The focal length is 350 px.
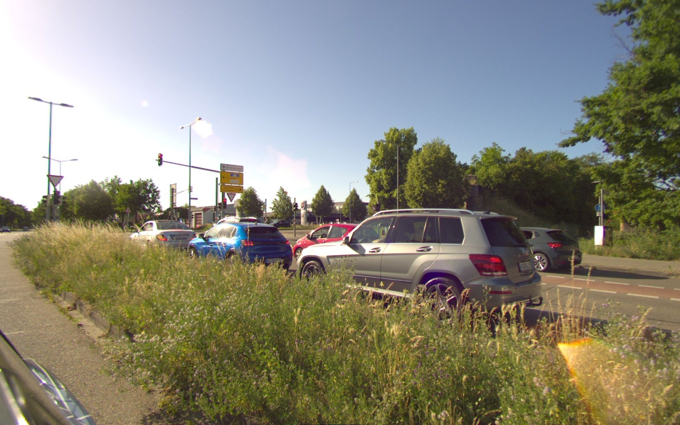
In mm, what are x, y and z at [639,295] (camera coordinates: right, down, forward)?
(6803, 1837, 7883)

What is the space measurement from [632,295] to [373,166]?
37409mm

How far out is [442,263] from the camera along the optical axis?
492cm

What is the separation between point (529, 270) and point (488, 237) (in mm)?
837

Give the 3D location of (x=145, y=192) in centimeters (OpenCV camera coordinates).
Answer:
(-3918, -382, 7318)

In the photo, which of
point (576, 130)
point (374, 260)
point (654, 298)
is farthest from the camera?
point (576, 130)

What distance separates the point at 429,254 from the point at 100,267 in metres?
6.92

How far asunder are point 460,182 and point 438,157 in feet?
8.97

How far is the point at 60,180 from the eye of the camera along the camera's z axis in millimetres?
21013

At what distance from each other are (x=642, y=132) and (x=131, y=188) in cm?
7817

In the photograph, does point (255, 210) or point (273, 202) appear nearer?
point (255, 210)

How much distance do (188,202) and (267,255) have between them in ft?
111

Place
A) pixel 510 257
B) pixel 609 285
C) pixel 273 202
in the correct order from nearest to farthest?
pixel 510 257
pixel 609 285
pixel 273 202

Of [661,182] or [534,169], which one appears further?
[534,169]

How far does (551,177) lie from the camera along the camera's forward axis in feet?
128

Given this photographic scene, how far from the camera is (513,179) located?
37.0 m

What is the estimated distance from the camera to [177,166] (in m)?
26.4

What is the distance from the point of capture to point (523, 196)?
36.7m

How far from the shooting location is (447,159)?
88.1 ft

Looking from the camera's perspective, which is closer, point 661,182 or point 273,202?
point 661,182

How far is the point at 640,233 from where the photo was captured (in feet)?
57.3

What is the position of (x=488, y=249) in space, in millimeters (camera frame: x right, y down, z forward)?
(2021, 489, 4629)

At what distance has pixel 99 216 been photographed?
67513mm
